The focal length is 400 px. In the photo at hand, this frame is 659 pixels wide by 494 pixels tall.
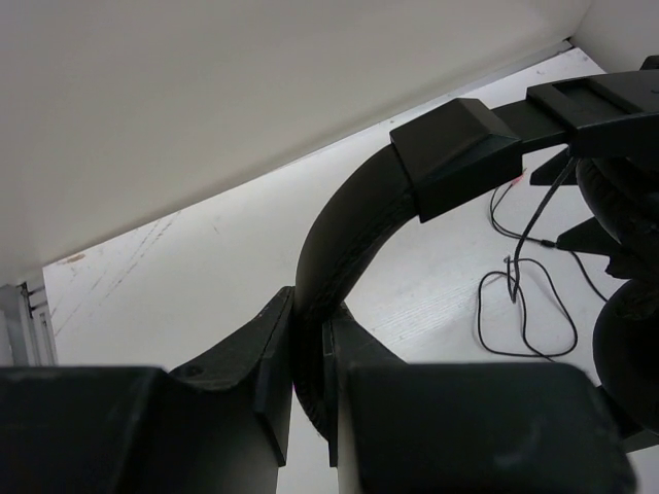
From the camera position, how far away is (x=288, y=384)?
0.11 m

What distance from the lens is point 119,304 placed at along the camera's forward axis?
63.4cm

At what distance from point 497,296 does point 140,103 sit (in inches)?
22.37

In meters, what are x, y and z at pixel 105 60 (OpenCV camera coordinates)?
(-0.253, -0.215, 0.445)

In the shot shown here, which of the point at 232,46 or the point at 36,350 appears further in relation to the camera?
the point at 36,350

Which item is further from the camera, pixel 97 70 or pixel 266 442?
pixel 97 70

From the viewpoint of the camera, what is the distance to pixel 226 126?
0.60 meters

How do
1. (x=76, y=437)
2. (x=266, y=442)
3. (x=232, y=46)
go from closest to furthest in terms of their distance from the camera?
(x=76, y=437)
(x=266, y=442)
(x=232, y=46)

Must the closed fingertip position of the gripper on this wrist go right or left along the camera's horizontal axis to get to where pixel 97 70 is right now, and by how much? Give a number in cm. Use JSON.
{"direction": "left", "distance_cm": 25.9}

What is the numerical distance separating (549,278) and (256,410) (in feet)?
2.14

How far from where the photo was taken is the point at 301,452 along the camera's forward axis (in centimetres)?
53.8

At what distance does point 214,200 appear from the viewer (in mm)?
706

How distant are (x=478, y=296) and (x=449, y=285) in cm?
4.6

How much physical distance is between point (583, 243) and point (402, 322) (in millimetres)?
344

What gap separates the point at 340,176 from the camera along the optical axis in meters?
0.71

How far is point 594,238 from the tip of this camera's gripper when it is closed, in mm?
232

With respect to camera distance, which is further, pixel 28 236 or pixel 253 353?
pixel 28 236

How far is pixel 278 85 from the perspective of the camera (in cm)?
59.0

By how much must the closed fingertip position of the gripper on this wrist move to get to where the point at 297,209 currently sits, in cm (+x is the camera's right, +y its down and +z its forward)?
(-5.4, -9.1, 54.1)

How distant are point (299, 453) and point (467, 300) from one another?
32.8 centimetres

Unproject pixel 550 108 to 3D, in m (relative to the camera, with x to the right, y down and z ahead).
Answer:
(0.053, -0.035, 0.096)

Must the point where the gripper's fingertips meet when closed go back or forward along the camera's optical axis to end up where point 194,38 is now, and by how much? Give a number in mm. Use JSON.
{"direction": "forward", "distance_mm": 322}

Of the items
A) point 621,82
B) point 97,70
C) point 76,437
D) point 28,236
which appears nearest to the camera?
point 76,437

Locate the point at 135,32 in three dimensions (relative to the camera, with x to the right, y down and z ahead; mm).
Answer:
(-215, -241, 436)

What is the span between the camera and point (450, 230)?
66.1 centimetres

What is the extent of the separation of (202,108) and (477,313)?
496mm

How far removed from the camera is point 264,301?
626 millimetres
